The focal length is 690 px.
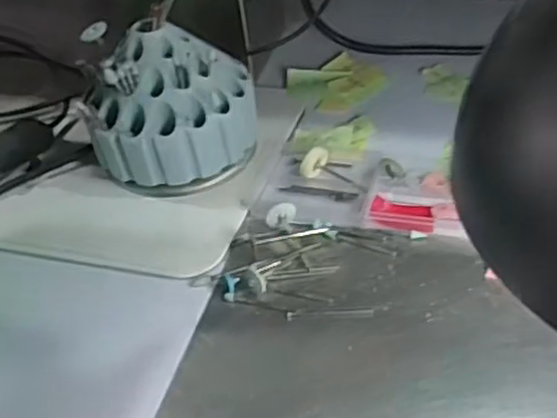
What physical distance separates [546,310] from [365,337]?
18.5 cm

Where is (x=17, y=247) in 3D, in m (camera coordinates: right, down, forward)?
(-0.154, 0.023, 0.425)

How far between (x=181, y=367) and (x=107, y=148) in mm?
150

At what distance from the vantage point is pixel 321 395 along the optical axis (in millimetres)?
317

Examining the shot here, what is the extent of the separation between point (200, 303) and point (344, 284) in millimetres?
78

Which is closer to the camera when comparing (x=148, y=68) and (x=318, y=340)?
(x=318, y=340)

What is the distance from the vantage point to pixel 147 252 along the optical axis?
411mm

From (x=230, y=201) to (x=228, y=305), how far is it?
0.276 ft

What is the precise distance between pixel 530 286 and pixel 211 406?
0.20 m

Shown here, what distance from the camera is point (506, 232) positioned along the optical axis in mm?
169

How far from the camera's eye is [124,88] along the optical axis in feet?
1.34

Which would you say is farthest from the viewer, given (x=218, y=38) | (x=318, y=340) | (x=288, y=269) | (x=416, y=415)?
(x=218, y=38)

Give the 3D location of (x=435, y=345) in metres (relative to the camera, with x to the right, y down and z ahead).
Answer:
(0.076, 0.067, 0.326)

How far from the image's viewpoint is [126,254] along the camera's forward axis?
41.3cm

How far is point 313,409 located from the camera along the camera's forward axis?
312 mm

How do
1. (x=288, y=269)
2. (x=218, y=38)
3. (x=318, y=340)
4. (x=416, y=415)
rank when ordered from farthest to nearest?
(x=218, y=38), (x=288, y=269), (x=318, y=340), (x=416, y=415)

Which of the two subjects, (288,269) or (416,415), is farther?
(288,269)

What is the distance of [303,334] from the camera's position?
1.135ft

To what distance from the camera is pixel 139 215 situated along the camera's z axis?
0.44m

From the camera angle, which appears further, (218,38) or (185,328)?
(218,38)

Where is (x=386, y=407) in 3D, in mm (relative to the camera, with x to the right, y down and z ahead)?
(49, 91, 307)

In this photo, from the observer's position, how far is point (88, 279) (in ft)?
1.30
